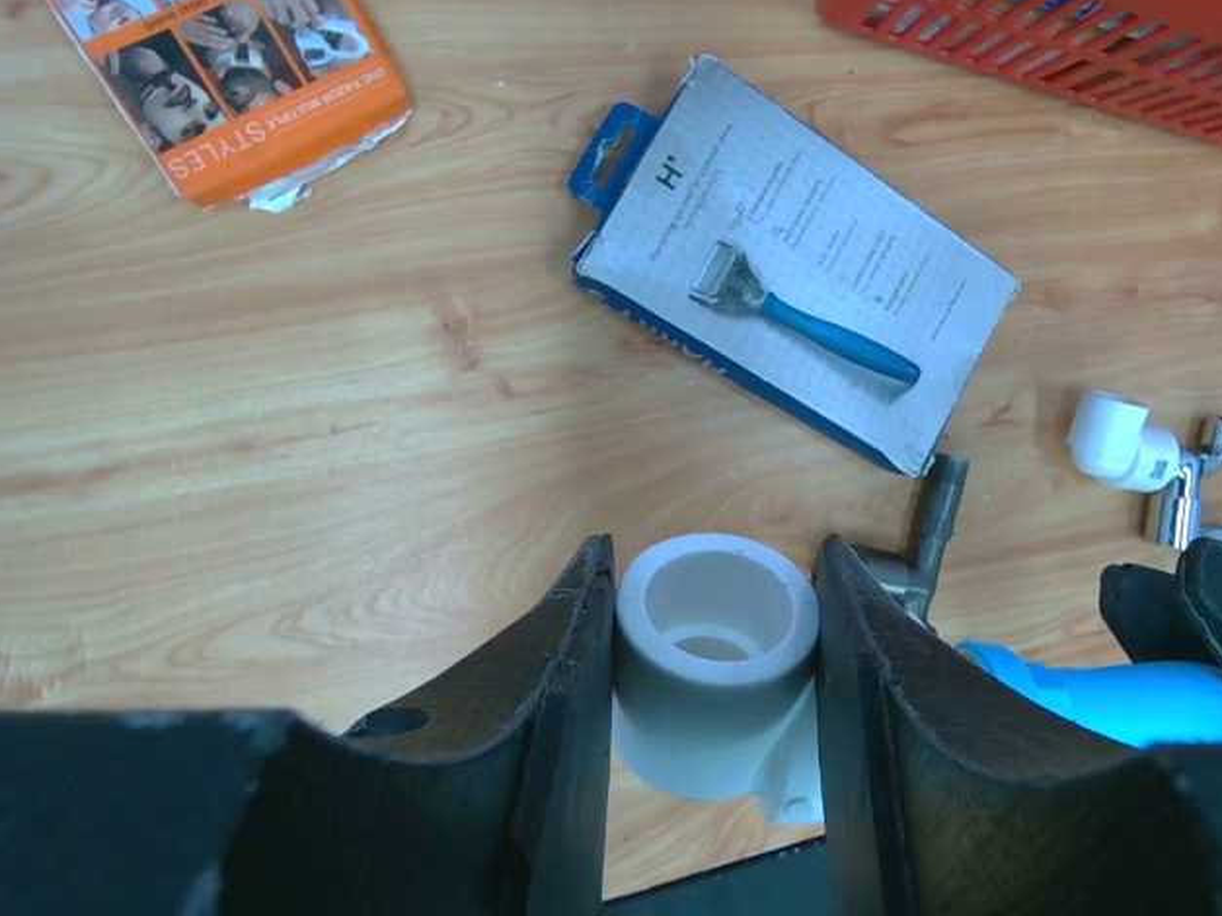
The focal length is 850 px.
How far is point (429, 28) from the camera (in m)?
0.374
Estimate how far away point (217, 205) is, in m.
0.355
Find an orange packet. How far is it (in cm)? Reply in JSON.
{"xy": [244, 67], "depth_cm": 33.3}
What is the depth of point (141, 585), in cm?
35.6
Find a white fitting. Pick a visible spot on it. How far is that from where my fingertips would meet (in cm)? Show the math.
Where the fingertips would meet: pixel (724, 555), depth ~ 14.9 cm
White fitting: pixel (714, 605), depth ~ 14.2 cm
Forward = object depth - fingertip depth = 14.2 - 14.9 = -0.7 cm
Right of the fingertips ~ -0.2 cm
Down from the fingertips ~ 0.8 cm
Total distance = sqrt(forward**2 + right**2 + down**2) = sqrt((-0.7)**2 + (-0.2)**2 + 0.8**2) = 1.1 cm
